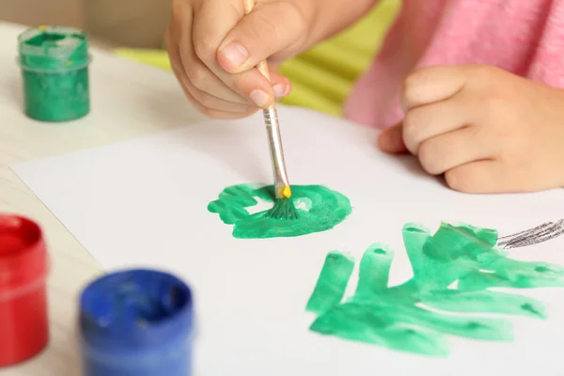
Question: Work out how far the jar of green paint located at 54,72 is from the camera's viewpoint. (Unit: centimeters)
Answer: Approximately 47.8 cm.

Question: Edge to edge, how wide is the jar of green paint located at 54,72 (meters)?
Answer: Approximately 0.028 m.

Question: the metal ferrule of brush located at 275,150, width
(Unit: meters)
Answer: Approximately 0.005 m.

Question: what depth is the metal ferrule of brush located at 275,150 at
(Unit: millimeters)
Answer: Approximately 434 mm.

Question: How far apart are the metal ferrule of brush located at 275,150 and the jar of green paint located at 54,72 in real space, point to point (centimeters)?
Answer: Approximately 11.1 cm.

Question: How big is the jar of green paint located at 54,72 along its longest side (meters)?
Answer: Approximately 0.041 m.

